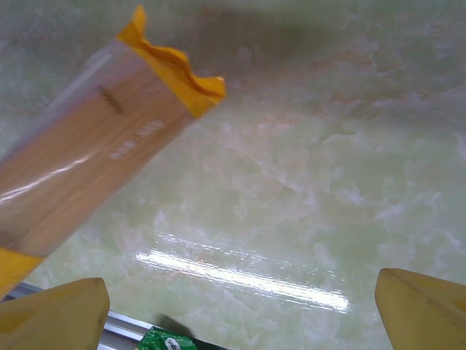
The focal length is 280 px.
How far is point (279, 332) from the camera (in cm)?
25.8
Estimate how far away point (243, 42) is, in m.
0.254
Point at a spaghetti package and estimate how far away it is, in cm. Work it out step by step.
Position in the image: (136, 94)
Edge pixels: (41, 120), (115, 191)
Size in the image = √((115 - 41)² + (191 - 120)²) = 103 px
Actual size ≈ 5.4 cm
Distance = focal length × actual size / size in the image = 280 × 5.4 / 103 = 14.7 cm
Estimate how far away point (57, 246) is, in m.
0.176
